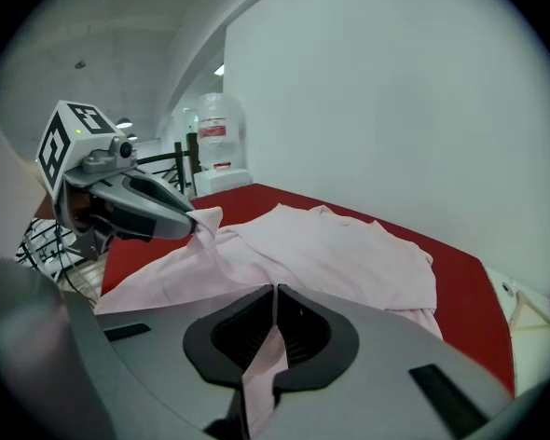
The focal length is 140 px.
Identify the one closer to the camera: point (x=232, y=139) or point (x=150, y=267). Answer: Point (x=150, y=267).
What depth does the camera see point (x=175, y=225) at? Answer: Around 0.111 m.
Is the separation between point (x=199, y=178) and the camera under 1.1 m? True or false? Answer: True.
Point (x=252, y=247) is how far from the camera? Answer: Around 0.316 m.
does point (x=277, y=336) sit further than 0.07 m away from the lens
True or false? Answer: True.
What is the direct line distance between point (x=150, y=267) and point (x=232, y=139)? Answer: Around 0.758 m.
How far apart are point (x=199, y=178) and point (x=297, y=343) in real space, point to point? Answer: Around 0.928 m.
